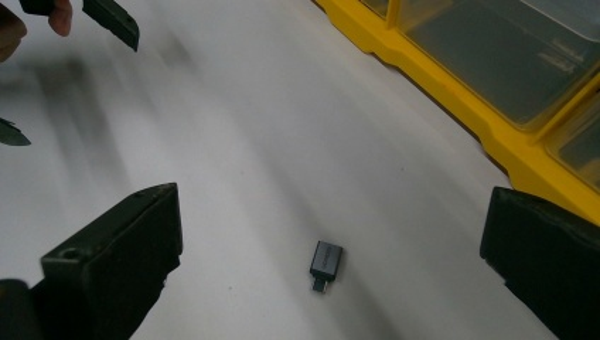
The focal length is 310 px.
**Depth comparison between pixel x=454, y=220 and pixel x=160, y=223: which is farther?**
pixel x=454, y=220

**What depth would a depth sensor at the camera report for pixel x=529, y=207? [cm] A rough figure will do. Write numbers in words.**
seven centimetres

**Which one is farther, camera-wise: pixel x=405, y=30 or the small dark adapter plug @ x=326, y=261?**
pixel x=405, y=30

